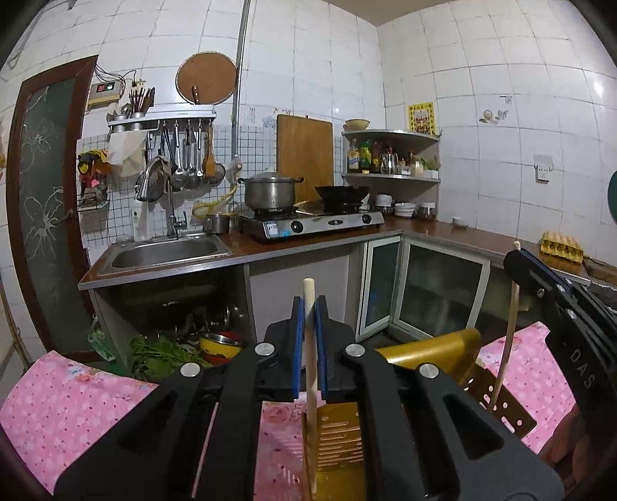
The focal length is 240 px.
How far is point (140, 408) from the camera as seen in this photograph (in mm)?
44

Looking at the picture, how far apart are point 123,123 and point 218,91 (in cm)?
55.3

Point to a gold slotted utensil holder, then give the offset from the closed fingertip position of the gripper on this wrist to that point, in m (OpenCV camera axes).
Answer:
(340, 443), offset (0.025, 0.118, 0.004)

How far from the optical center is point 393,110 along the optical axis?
174.8 cm

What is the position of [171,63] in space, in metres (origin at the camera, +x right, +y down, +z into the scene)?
(-0.770, -1.028, 0.870)

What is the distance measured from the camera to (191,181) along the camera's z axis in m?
1.06

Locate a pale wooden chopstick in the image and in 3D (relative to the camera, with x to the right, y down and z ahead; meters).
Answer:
(311, 347), at (0.001, 0.052, 0.115)

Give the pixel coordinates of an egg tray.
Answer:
(561, 246)

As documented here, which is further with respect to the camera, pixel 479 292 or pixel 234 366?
pixel 479 292

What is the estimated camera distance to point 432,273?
3.847 ft

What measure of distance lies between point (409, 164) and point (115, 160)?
71.68 inches

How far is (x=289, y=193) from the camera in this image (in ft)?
3.55

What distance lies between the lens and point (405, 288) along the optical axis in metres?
1.34

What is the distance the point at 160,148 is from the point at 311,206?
3.111 ft

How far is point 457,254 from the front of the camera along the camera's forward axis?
100.6 cm

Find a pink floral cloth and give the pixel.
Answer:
(69, 397)

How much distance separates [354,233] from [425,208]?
789mm

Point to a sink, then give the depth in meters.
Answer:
(165, 253), 0.842 meters

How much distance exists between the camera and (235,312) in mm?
1067

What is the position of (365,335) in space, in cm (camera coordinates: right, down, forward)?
(34.5, 53.9, 133.4)

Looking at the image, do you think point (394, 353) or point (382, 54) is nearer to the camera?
point (394, 353)

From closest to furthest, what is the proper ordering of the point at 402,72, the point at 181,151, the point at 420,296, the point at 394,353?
the point at 394,353
the point at 181,151
the point at 420,296
the point at 402,72

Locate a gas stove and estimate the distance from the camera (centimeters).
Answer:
(312, 224), 102.3 centimeters
